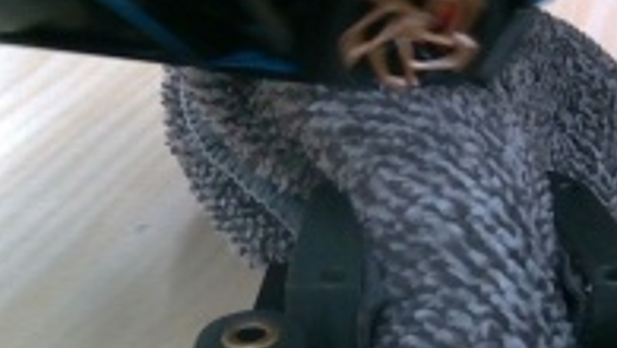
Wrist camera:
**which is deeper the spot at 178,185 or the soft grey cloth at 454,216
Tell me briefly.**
The spot at 178,185 is more distant.

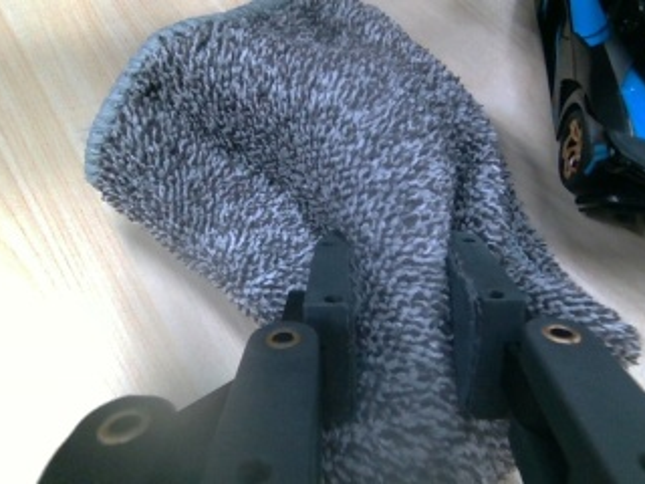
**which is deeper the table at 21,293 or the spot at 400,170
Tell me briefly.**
The table at 21,293 is more distant.

